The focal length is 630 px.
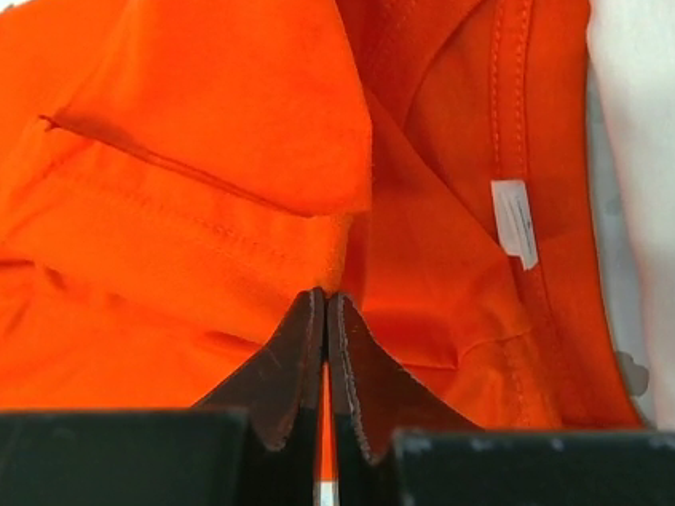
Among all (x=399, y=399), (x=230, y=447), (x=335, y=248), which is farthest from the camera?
(x=335, y=248)

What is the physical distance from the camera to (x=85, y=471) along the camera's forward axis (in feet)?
0.106

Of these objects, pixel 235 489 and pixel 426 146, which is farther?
pixel 426 146

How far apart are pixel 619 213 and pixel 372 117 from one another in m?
0.087

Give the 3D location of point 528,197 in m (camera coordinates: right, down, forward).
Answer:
(0.063, -0.019, 0.208)

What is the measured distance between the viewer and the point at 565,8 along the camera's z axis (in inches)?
7.43

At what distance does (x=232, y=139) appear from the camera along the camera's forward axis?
0.647 ft

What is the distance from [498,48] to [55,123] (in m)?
0.158

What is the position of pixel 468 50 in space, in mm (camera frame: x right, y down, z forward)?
(42, -66, 202)

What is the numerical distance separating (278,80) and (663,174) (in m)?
0.108

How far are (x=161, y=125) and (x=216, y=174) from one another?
0.025 m

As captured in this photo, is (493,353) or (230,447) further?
(493,353)

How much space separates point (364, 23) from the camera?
0.695 ft

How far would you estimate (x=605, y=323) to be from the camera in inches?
8.25

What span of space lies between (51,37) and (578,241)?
0.734ft

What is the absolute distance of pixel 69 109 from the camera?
223mm

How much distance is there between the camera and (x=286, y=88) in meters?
0.186

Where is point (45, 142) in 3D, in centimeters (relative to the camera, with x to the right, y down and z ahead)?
(-10.5, -4.0, 22.3)

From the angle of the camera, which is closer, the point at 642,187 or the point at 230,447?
the point at 230,447

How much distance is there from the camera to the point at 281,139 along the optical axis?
0.191 m

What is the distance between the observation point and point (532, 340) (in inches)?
8.20

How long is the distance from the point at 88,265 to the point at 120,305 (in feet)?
0.168

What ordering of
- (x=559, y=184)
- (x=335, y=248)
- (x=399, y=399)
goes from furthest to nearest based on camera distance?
(x=559, y=184)
(x=335, y=248)
(x=399, y=399)
